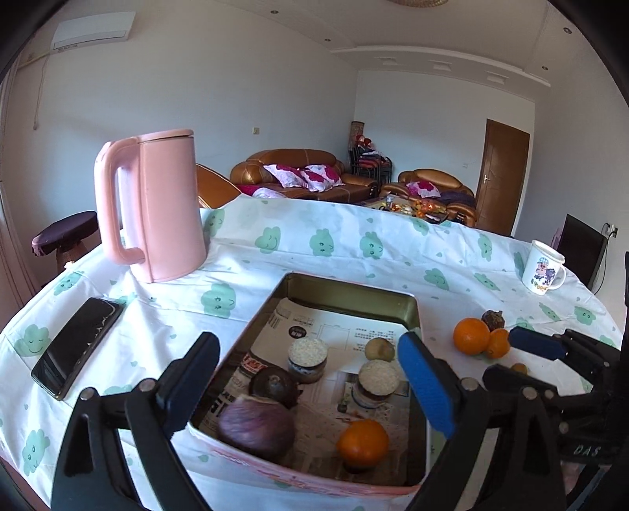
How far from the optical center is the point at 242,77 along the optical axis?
2069mm

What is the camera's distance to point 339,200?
2.749m

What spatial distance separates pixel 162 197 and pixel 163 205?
0.040 ft

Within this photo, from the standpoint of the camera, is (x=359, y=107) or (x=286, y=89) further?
(x=359, y=107)

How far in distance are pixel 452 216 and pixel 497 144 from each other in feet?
6.367

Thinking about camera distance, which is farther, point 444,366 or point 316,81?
point 316,81

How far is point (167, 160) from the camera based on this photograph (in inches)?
10.07

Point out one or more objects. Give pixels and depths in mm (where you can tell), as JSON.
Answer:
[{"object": "black phone", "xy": [77, 346]}, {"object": "brownish fruit", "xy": [379, 349], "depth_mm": 204}, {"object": "printed white mug", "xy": [545, 271]}, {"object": "dark round fruit", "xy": [273, 387], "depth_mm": 162}, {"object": "pink kettle", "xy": [157, 208], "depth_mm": 273}, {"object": "metal tin tray", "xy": [354, 293], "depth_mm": 264}]

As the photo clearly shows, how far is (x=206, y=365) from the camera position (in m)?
0.087

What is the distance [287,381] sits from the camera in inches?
6.60

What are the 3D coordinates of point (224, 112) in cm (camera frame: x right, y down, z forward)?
(-92.3, -173.0, 213.5)

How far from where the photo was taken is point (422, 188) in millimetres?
3216

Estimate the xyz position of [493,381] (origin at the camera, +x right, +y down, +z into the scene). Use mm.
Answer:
(110, 67, 99)

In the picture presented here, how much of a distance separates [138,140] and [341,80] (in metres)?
4.685

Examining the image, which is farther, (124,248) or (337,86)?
(337,86)

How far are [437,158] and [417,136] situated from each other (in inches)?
22.07

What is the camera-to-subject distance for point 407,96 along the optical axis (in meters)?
3.355

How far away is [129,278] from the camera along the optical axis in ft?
0.988
